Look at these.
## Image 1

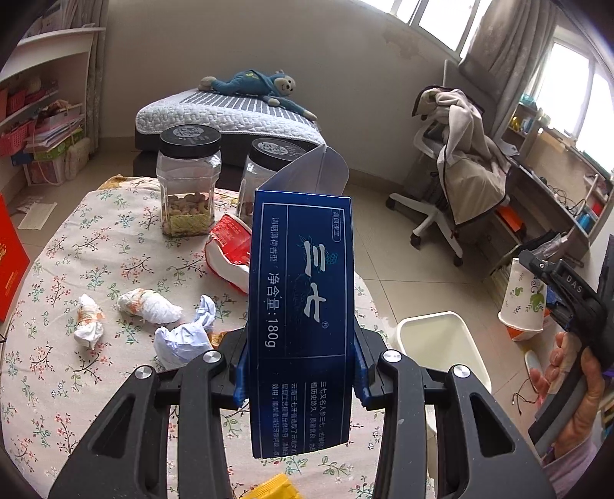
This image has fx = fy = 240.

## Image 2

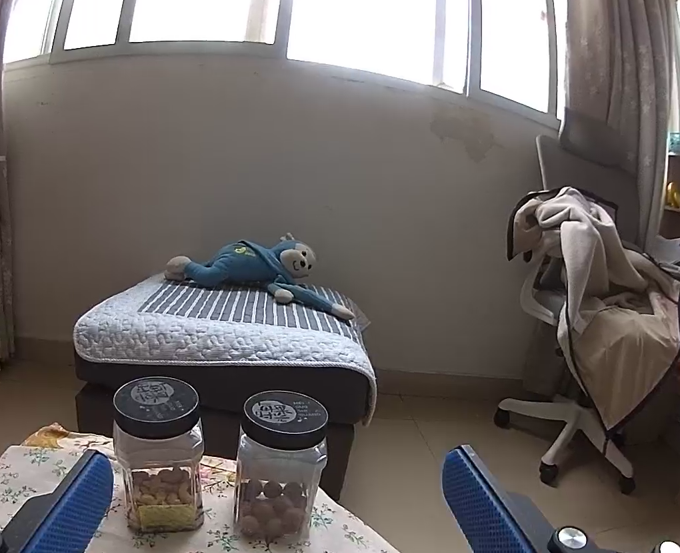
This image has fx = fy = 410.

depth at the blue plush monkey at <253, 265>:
98.9 cm
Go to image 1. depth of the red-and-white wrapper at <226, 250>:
31.4 cm
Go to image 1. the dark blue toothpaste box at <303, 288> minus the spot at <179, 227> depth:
-26.1 cm
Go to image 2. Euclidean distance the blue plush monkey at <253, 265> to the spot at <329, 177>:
42.1 cm
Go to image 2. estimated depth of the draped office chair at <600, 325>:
88.7 cm
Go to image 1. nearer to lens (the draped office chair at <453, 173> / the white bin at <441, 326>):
The white bin
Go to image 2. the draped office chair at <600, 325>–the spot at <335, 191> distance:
84.8 cm
